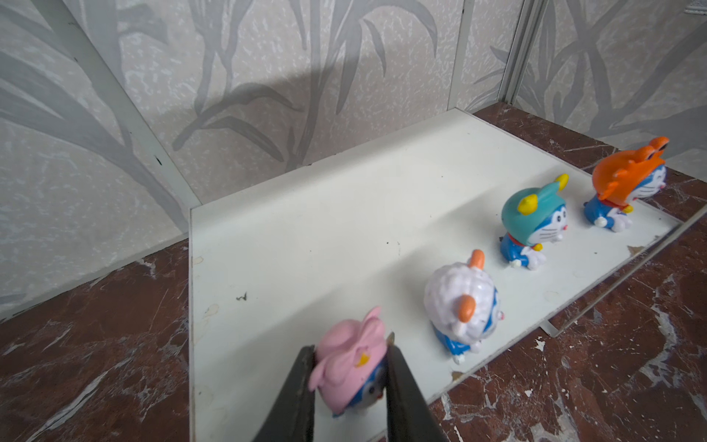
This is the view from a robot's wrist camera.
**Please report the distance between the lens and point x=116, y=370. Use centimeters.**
About 29.7 cm.

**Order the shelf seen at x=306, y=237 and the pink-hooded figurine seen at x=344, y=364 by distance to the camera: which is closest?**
It's the pink-hooded figurine.

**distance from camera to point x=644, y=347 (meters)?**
0.250 m.

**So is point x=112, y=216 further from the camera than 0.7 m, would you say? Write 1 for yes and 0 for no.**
0

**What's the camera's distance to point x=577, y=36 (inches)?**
Point x=577, y=36 sits about 19.7 in away.

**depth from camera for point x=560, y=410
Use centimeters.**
Close to 22.7 cm.

